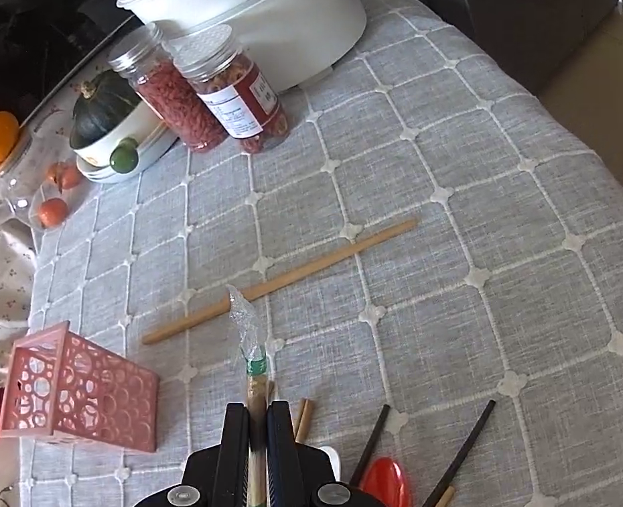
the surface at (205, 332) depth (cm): 30.5
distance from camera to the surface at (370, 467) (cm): 20.5
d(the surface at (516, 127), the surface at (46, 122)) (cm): 57.4
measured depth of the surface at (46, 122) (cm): 48.2
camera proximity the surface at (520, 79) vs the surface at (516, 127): surface at (516, 127)
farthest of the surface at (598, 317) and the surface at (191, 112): surface at (191, 112)
